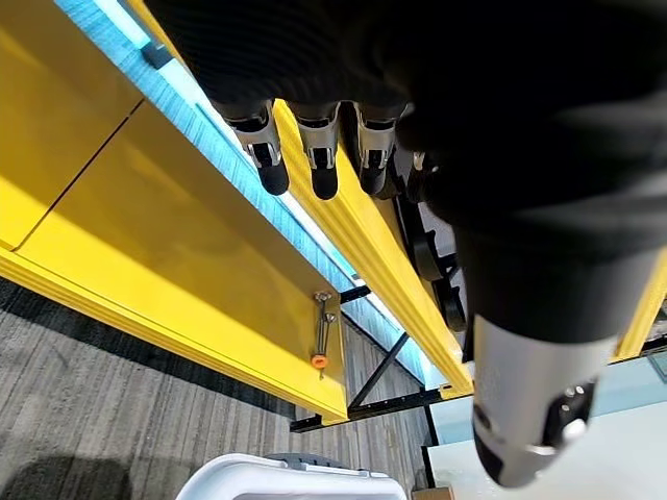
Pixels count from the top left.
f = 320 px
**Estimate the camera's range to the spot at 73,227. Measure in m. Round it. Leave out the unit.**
0.45

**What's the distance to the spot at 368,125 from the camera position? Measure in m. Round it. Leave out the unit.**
0.14

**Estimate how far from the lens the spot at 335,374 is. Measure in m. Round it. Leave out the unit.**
0.91

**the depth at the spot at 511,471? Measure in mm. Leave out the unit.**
80

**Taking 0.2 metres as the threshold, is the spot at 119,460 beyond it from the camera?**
Yes

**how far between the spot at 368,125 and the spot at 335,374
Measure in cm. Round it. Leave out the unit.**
84

